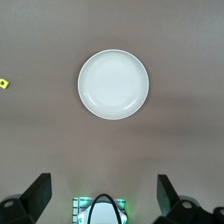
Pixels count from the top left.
Right now, the beige plate near [114, 85] is 39 cm from the gripper tips.
